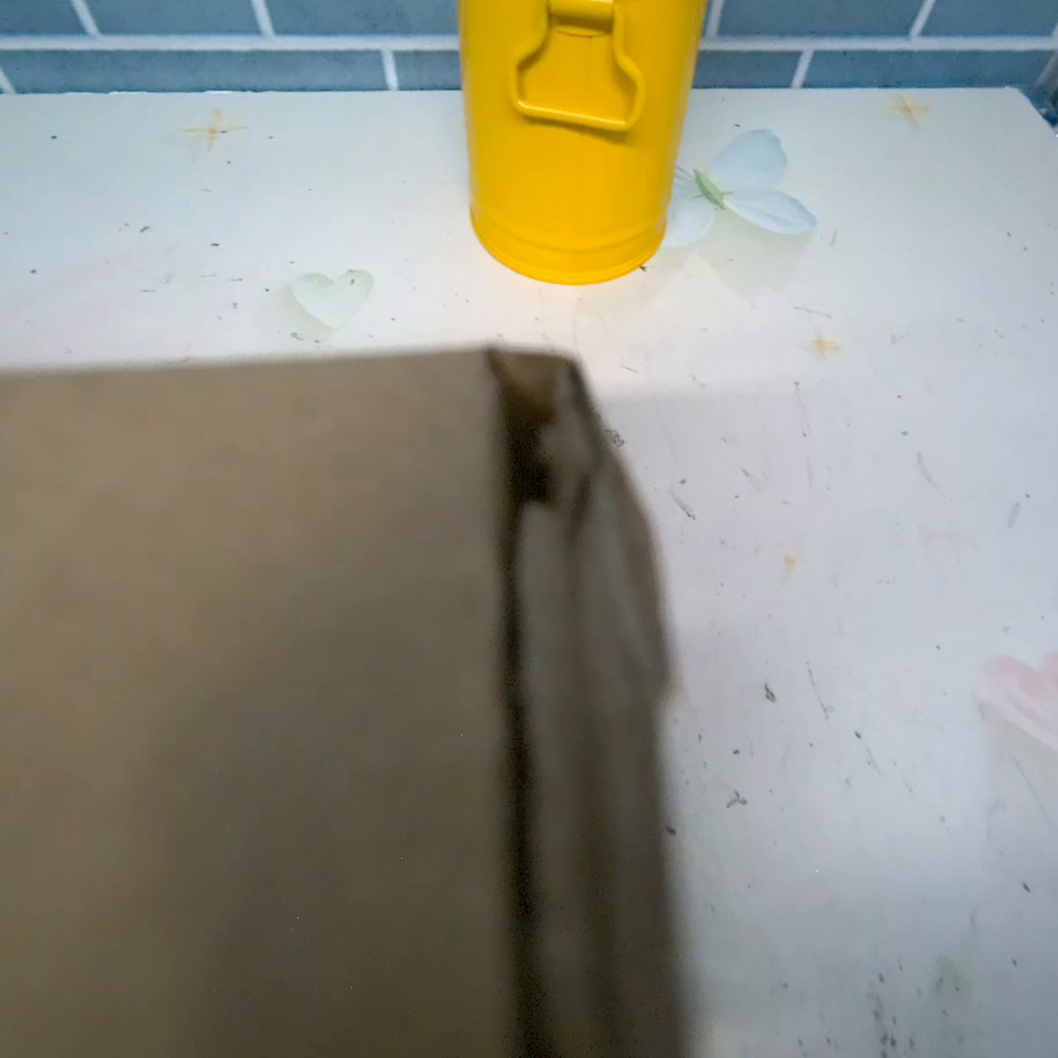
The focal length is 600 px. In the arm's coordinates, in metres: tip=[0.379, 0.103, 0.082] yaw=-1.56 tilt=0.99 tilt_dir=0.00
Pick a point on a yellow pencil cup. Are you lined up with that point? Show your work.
Yellow pencil cup: pixel (575, 71)
Where the gripper would land if lowered vertically: (549, 906)
Gap right in the picture: about 0.008 m
Gap up in the picture: about 0.221 m
Picture right, in the arm's axes = (cos(yaw), sin(yaw)) = (cos(-1.56), sin(-1.56)) = (0.011, -1.000)
Picture up, in the arm's axes = (-sin(yaw), cos(yaw)) = (1.000, 0.011)
Move = gap right * picture right + gap up * picture up = 0.008 * (0.011, -1.000) + 0.221 * (1.000, 0.011) = (0.221, -0.006) m
New position = tip + move = (0.379, 0.103) + (0.221, -0.006) = (0.600, 0.097) m
Length of the move = sqrt(0.221^2 + (-0.006)^2) = 0.221 m
Lined up (within 0.02 m)? 0.221 >= 0.02, so no
